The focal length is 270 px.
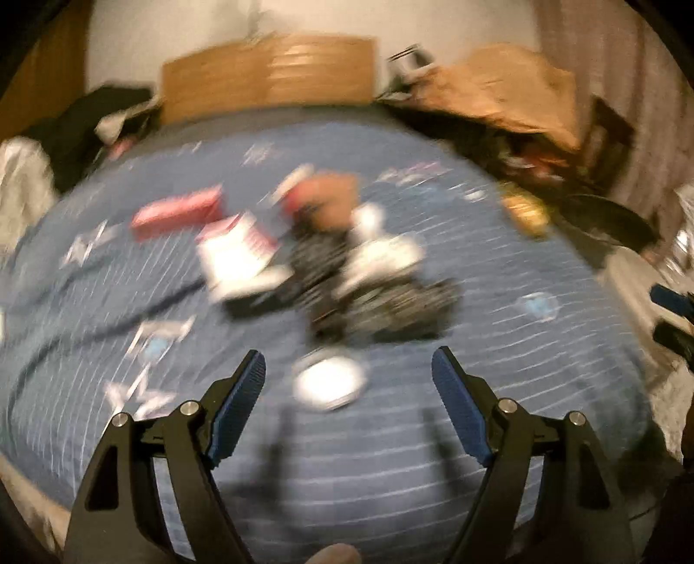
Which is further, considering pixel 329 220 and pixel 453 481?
pixel 329 220

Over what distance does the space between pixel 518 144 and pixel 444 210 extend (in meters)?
1.278

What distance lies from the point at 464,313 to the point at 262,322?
0.167m

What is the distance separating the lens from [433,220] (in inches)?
12.81

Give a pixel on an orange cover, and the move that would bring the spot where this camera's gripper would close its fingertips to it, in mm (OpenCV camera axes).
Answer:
(499, 87), offset (862, -1199, 916)

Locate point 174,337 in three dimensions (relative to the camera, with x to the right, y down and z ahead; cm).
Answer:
(-14.4, 4.1, 18.0)

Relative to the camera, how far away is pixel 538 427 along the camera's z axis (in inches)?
2.45

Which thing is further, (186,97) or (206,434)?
(186,97)

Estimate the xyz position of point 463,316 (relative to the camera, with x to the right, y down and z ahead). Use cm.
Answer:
(9.5, 2.4, 21.2)

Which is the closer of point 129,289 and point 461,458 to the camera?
point 461,458

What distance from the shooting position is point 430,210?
34.5 centimetres

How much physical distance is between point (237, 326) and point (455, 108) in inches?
57.75

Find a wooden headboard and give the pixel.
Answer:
[268, 78]

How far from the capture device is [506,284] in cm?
23.7

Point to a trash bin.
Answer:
[607, 217]

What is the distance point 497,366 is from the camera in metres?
0.175

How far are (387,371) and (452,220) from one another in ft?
0.775

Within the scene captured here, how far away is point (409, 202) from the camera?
361mm

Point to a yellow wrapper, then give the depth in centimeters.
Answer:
[527,213], 30.5 centimeters

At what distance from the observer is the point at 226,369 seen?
0.167m

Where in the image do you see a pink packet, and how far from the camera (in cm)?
(175, 213), 27.0 cm

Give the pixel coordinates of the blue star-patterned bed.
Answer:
(499,391)

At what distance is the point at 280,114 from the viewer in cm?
112.0
